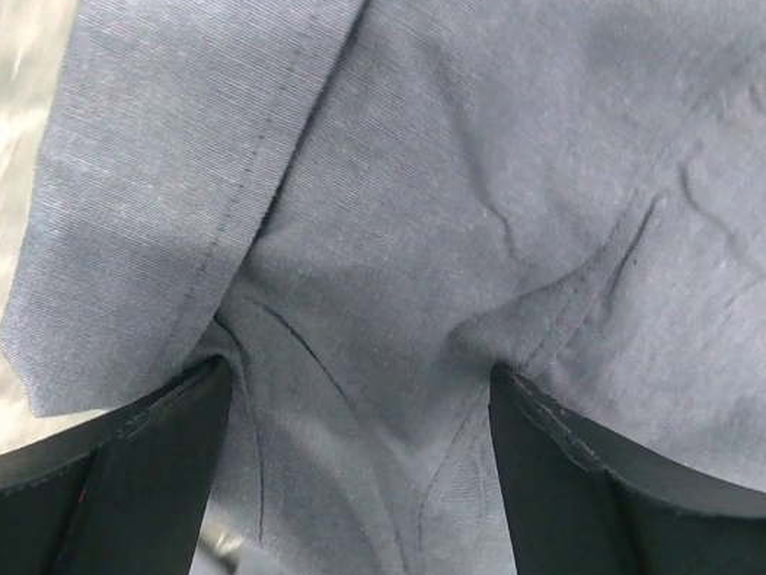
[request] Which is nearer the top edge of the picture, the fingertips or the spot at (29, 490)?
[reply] The fingertips
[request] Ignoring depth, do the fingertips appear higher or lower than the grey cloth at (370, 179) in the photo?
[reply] Lower
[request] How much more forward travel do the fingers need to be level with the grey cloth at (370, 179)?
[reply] 0.021 meters
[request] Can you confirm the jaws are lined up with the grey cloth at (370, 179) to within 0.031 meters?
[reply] No
